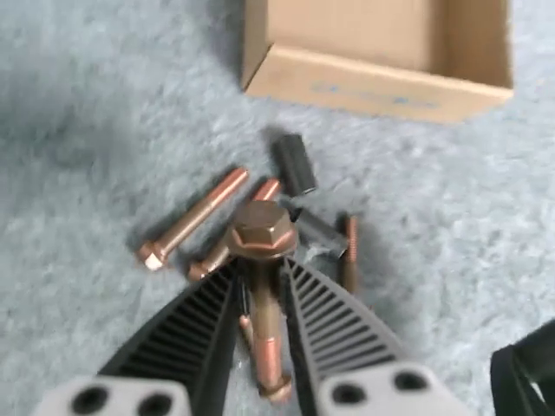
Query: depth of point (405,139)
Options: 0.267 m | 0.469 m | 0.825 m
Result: 0.267 m
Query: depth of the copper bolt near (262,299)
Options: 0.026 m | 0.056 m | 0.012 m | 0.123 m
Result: 0.123 m
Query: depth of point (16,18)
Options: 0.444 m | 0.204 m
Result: 0.204 m
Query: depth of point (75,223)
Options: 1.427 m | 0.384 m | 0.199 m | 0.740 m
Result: 0.199 m
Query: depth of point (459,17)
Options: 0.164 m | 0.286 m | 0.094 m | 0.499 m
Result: 0.286 m
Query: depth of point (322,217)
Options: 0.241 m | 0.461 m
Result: 0.241 m
